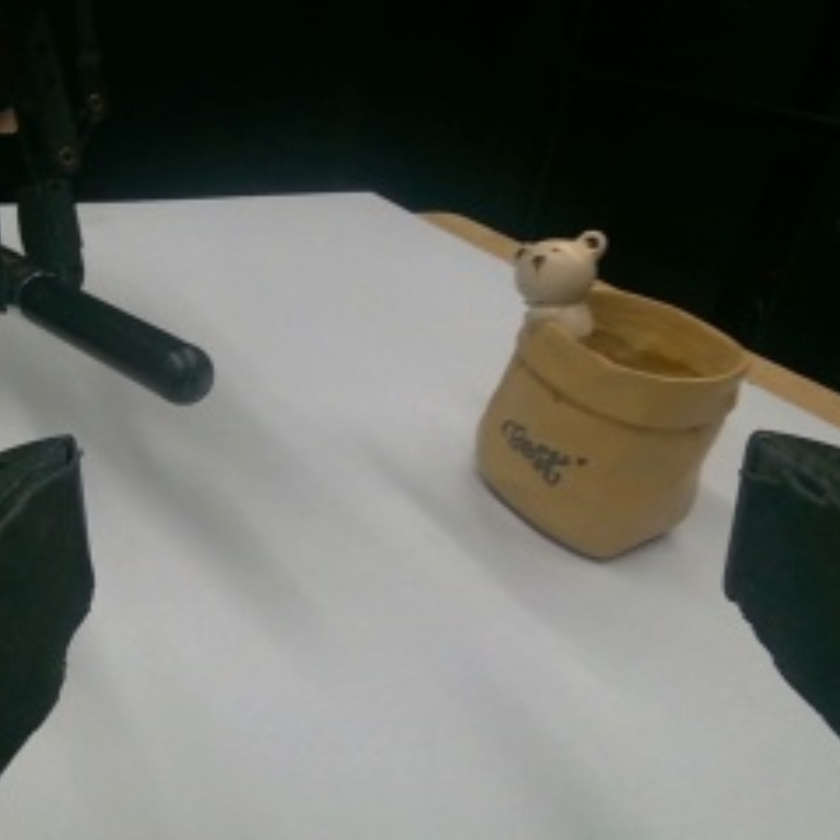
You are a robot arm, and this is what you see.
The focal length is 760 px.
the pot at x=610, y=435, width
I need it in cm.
7.4 cm
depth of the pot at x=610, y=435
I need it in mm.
255 mm
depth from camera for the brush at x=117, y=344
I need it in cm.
20.9 cm
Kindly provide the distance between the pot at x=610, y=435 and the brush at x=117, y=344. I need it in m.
0.161 m
